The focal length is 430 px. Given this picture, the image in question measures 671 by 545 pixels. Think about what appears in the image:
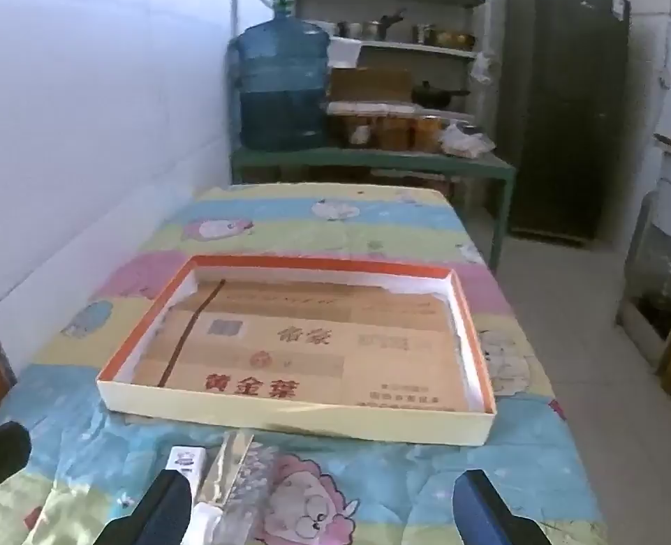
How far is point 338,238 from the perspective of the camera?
621 millimetres

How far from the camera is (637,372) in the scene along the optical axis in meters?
1.172

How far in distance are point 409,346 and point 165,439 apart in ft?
0.737

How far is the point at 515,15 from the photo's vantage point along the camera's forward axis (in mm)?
1822

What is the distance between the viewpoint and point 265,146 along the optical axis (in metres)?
1.208

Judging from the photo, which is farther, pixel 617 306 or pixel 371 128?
pixel 617 306

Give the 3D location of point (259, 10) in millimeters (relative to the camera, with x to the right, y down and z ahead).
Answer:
(-267, -1000, 1381)

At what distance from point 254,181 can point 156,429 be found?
1.153 m

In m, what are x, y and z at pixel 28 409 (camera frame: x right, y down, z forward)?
(-0.270, 0.105, 0.293)

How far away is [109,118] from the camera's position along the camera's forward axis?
513mm

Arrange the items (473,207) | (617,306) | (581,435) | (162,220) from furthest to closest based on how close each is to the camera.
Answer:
(473,207) → (617,306) → (581,435) → (162,220)

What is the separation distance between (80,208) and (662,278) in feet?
5.625

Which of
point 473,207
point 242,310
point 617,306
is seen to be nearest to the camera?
point 242,310

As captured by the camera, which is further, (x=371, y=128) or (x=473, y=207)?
(x=473, y=207)

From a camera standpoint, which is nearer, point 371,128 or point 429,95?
point 371,128

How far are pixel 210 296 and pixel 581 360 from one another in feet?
4.071

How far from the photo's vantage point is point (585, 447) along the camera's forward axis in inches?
35.33

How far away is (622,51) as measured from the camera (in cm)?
164.9

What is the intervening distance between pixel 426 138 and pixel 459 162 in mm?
132

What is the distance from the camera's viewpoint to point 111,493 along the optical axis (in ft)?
0.756

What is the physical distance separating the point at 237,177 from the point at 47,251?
84.8cm

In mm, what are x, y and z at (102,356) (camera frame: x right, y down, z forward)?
(-222, 72, 363)

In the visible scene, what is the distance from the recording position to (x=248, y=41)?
3.500ft
